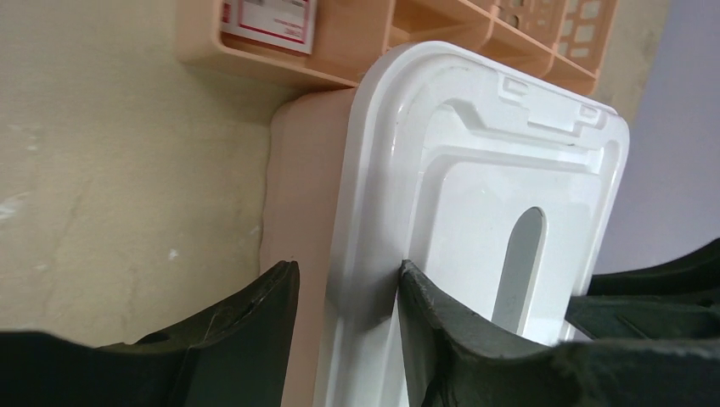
Prompt: Depth of pixel (110, 83) from the viewer? No need to be exact. Reply in plain English.
Response: In this image, the depth of pixel (110, 83) is roughly 8 in.

Prompt: What is the depth value of pixel (630, 109)? No need to be exact. Reply in plain English.
Response: From the lens, pixel (630, 109) is about 24 in away.

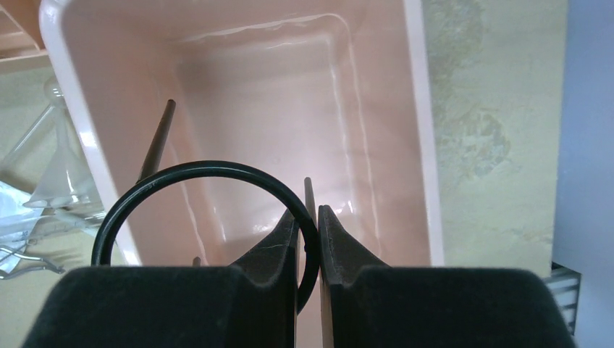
Prompt: Depth of pixel (210, 181) from the viewer? No need to be exact. Reply in plain English.
Response: In this image, the depth of pixel (210, 181) is roughly 13 in.

Prompt: What is the depth value of pixel (48, 80)? No need to be exact. Reply in plain English.
Response: From the lens, pixel (48, 80) is about 12 in away.

